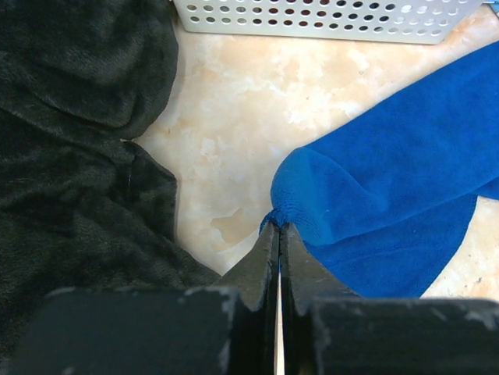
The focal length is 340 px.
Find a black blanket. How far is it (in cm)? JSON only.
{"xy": [60, 66], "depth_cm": 19.2}
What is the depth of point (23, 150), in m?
0.172
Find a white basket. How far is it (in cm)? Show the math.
Location: (407, 21)
Endpoints: (182, 21), (458, 21)
Apparent span = 458 - 182 = 276 px
Physical span ≈ 26.4 cm
Depth = focal length · physical span / apparent span = 340 · 26.4 / 276 = 32.5 cm
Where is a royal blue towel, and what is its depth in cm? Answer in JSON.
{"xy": [478, 133], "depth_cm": 32.5}
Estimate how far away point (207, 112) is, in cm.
32.4
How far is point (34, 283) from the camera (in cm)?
17.4
